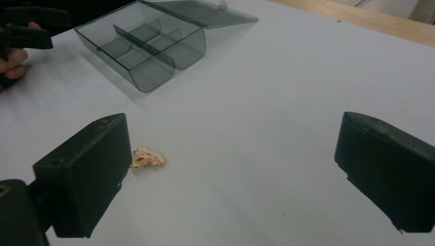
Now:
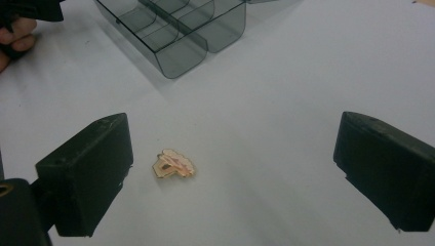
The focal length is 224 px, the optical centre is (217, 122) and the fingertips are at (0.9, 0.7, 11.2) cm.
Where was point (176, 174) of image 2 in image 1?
[149, 164]
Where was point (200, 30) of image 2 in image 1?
[167, 51]
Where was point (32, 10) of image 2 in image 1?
[27, 41]
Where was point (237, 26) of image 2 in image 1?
[199, 47]
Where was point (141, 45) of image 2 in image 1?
[118, 67]
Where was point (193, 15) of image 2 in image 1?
[162, 41]
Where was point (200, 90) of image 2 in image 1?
[170, 100]
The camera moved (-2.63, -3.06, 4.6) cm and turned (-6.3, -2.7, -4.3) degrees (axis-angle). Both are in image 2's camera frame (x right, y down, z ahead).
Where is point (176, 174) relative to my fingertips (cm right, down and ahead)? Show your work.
Same point in image 1: (149, 164)
Lens distortion: small
Corrected for the turn = (149, 164) rotated by (6.3, 2.7, 4.3) degrees = (159, 134)
Parallax in y = 134 − 174 = -40 px
Pixels from centre = 134 − 122 = 12 px
Depth = (focal length × move down − pixels from centre × move ahead) ÷ parallax = (224 × (-3.06) − 12 × 4.6) ÷ (-40) = (-685.44 − 55.2) ÷ (-40) = -740.64 ÷ (-40) = 18.5 cm
Right of the camera = (x − centre x) × depth ÷ focal length = (176 − 217) × 18.5 ÷ 224 = -3.4 cm
Down from the camera = (y − centre y) × depth ÷ focal length = (174 − 122) × 18.5 ÷ 224 = 4.3 cm
Offset = (right, down, depth) − fingertips = (-3.4, 4.3, 18.5) − (0.9, 0.7, 11.2) = (-4.3, 3.6, 7.3) cm
Would the fingertips close on that exact spot? no
